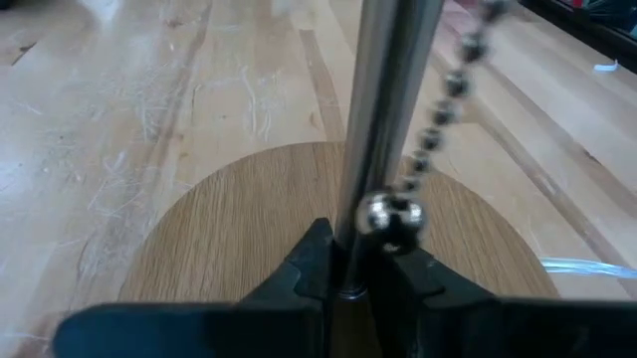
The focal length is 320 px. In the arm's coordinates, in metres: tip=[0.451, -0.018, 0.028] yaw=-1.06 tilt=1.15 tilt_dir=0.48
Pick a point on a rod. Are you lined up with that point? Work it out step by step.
Rod: at (399, 21)
Going straight down, the gripper lands at: (337, 287)
Error right in the image ≈ -0.002 m
Error up in the image ≈ -0.012 m (measured parallel to the ground, though from here the point appears above the landing spot)
Image right, in the arm's axes = (cos(yaw), sin(yaw)) = (cos(-1.06), sin(-1.06)) = (0.489, -0.872)
Image up, in the arm's axes = (-sin(yaw), cos(yaw)) = (0.872, 0.489)
Move = error right × image right + error up × image up = -0.002 × (0.489, -0.872) + (-0.012) × (0.872, 0.489) = (-0.011, -0.004) m
Target = tip + move = (0.451, -0.018) + (-0.011, -0.004) = (0.440, -0.022) m
Distance to move = √((-0.011)² + (-0.004)²) = 0.012 m
Lined up (within 0.02 m)? 0.012 < 0.02, so yes
